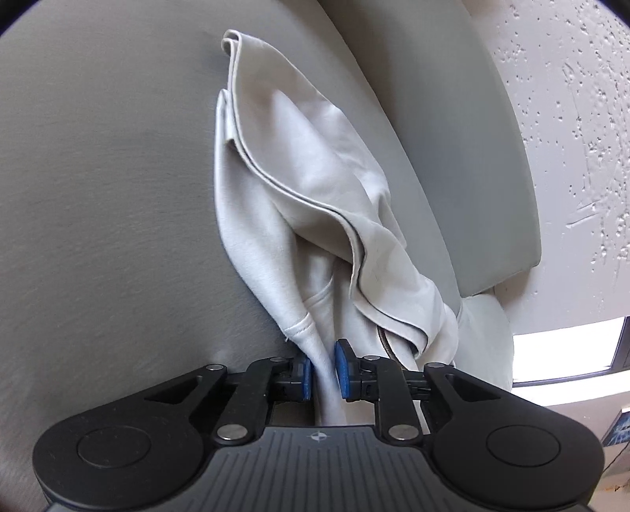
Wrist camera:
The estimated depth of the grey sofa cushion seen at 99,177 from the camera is 72 mm.
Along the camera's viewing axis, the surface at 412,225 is 360 mm out.
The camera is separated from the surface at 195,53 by 112 mm.
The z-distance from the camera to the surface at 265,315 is 130 mm.
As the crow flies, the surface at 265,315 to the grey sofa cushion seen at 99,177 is 91 mm.
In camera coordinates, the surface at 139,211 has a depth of 86 mm.
